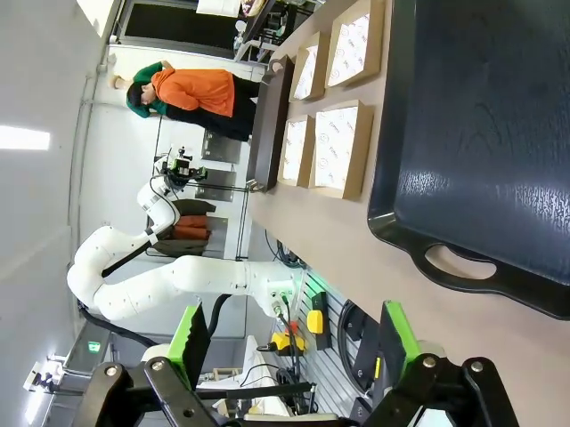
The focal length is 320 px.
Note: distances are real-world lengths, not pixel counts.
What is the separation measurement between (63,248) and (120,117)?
1.84 metres

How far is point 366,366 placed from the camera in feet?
2.00

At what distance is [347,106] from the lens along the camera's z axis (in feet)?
1.55

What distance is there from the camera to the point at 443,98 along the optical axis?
301 millimetres

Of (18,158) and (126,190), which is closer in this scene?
(18,158)

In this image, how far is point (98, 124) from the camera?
11.969 feet

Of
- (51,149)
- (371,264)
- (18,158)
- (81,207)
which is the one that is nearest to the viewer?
(371,264)

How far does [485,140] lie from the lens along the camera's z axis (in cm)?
24.9

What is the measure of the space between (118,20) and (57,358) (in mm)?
4490

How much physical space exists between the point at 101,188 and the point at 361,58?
4250 millimetres

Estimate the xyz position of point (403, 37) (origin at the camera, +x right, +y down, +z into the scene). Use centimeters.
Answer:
(15.0, -23.4, 34.9)

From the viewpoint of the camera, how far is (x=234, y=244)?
4.46 m

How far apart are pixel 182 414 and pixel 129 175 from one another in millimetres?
4396

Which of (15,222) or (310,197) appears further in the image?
(15,222)

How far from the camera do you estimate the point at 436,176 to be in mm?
310

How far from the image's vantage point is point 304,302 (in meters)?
0.92

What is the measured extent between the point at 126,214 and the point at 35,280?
1679 mm

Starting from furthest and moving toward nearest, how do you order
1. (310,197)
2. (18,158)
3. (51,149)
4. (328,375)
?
(51,149)
(18,158)
(328,375)
(310,197)

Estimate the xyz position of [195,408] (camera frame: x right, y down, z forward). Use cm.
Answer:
(-2.5, 5.3, 7.8)

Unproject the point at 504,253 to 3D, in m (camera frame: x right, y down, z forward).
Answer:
(0.181, 0.028, 0.224)

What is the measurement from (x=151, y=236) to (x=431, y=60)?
0.99 metres

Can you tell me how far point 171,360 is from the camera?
0.10 meters

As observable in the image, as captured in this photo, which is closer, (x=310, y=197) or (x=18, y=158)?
(x=310, y=197)
